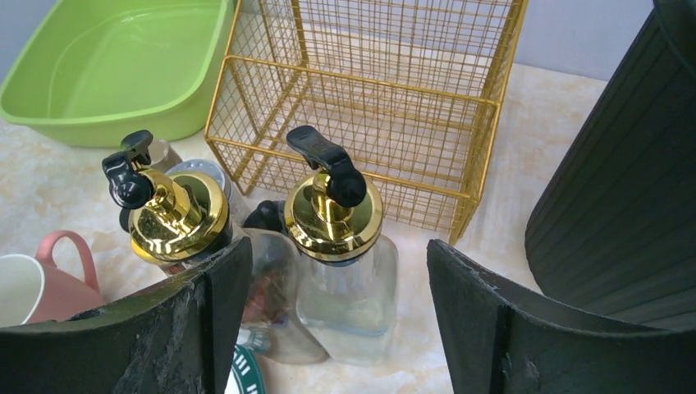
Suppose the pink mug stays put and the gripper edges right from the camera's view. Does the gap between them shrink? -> no
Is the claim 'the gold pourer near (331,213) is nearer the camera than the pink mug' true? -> yes
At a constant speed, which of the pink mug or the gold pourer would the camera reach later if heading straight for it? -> the pink mug
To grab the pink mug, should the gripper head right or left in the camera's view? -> left
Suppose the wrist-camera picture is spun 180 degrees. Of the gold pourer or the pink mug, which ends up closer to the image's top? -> the pink mug
